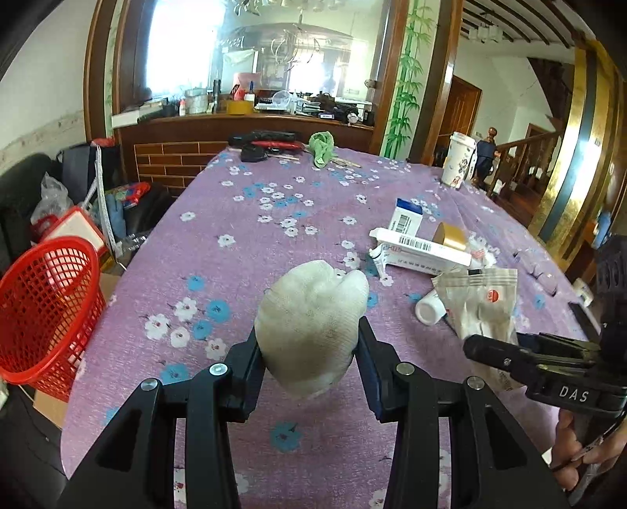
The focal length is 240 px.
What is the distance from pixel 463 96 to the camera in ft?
10.64

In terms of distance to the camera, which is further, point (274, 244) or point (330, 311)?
point (274, 244)

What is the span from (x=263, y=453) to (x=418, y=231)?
0.39m

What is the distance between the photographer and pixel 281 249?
0.968ft

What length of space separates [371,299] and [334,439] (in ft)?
0.49

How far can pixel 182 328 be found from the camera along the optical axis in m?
0.19

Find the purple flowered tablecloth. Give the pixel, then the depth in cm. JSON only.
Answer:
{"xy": [243, 243], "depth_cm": 29.4}

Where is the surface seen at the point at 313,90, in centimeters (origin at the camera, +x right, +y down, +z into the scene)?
(0.4, -75.7, 87.4)

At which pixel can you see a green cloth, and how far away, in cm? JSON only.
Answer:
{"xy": [321, 148], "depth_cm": 60.2}

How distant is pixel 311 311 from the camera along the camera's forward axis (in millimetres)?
93

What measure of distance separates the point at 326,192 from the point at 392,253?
0.23 m

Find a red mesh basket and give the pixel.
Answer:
(42,305)

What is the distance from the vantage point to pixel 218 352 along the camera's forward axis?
7.05 inches

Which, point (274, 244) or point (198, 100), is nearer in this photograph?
point (274, 244)

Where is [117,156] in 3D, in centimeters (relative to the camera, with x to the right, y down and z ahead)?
(-94.9, -50.8, 80.2)

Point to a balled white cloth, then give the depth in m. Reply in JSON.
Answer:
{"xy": [313, 317], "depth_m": 0.092}

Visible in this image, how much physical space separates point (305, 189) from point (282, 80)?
77.0 centimetres

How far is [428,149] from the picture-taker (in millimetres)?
909

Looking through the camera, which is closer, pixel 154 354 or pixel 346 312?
pixel 346 312

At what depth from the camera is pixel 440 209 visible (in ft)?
1.63

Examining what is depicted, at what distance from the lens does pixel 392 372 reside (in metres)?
0.07

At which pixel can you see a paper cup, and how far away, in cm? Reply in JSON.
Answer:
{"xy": [458, 160], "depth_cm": 60.4}
